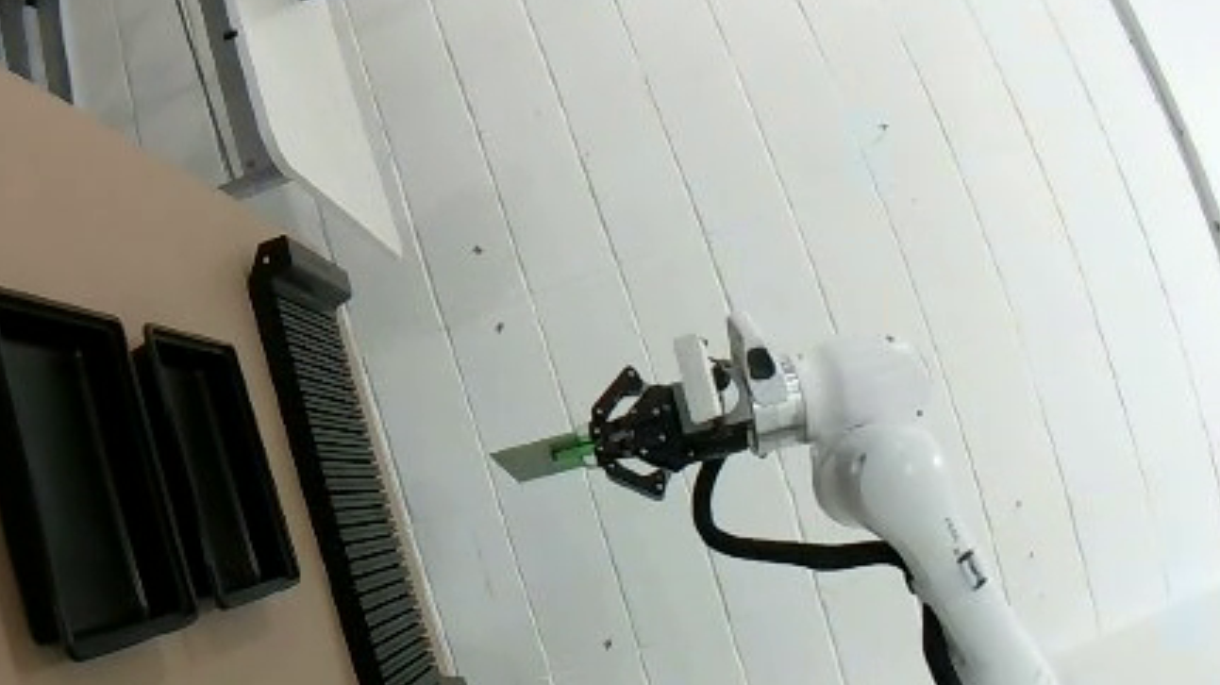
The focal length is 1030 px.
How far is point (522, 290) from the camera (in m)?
2.153
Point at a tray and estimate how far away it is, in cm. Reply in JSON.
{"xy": [213, 392], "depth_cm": 74.2}
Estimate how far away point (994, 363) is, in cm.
190.9
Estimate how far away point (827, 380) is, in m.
0.857
